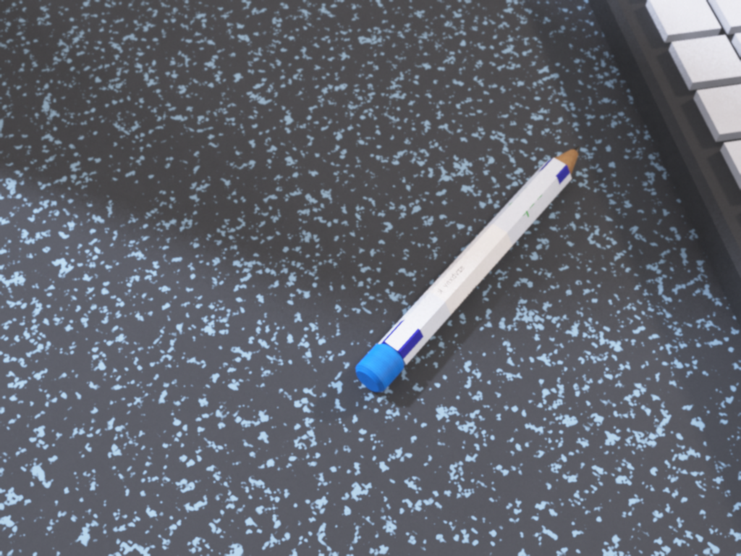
- Depth to the surface at x=623, y=121, please. Give it in cm.
= 26.8
- Say how far the pencil at x=464, y=274 is from the surface at x=402, y=364. Give it in cm.
= 2.8
- Length of the straight line joining the surface at x=375, y=389 and the surface at x=730, y=2? Give it in cm.
= 15.8
- Has the pencil at x=464, y=274 got more than 10 cm of space between it and the camera? True or false?
= true
- If I'm looking through this camera, how far away is the surface at x=671, y=145? Give it in cm.
= 25.0
- Any idea how far the surface at x=519, y=222 is from the surface at x=671, y=145? Give it in cm.
= 4.9
- Where along the depth axis is the surface at x=375, y=389, counting from the camera? Give it in cm.
= 21.7
- Please report the distance between the lens and the surface at x=730, y=2. Give it in cm.
= 27.1
